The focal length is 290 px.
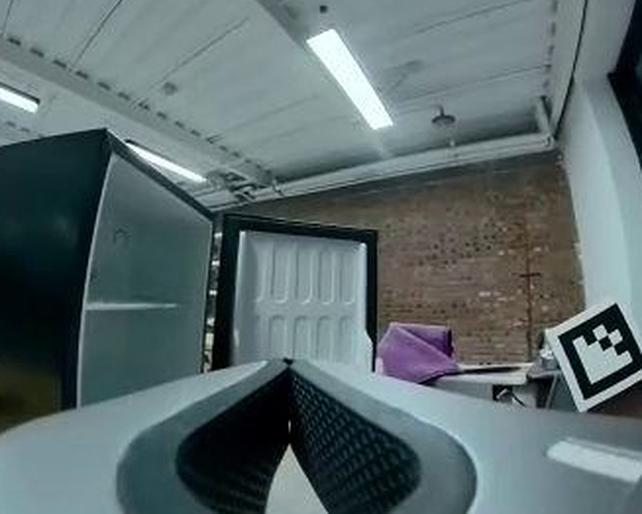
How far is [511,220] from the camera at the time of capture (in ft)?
9.422

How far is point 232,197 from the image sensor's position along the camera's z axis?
4.336 metres

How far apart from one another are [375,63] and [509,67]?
1177 mm

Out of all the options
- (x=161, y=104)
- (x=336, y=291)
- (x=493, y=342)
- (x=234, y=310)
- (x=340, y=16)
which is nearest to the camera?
(x=234, y=310)

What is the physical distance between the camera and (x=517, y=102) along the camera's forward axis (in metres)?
2.485

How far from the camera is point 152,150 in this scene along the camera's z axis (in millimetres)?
2968

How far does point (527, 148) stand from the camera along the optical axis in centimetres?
261.5

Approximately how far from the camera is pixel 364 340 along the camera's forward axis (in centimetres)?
74.9

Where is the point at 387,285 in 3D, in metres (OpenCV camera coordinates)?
(0.769, 0.334, 3.435)

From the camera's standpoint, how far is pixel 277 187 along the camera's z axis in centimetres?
398.5

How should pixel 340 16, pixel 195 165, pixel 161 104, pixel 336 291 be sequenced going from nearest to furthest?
pixel 336 291, pixel 340 16, pixel 161 104, pixel 195 165

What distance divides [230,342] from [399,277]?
2.964 metres

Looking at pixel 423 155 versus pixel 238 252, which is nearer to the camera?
pixel 238 252

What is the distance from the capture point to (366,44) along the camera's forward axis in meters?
1.898

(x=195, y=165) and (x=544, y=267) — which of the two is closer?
(x=544, y=267)

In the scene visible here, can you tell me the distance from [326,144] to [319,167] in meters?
0.600

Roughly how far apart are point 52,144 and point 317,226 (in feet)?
1.942

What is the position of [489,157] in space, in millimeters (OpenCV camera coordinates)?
(1828, -1011, 2884)

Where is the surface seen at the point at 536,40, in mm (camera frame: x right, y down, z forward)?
(1729, -1593, 1689)

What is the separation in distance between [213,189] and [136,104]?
1.784 m

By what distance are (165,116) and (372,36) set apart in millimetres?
2305

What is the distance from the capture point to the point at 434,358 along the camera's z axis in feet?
0.901

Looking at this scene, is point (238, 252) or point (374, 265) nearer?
point (238, 252)
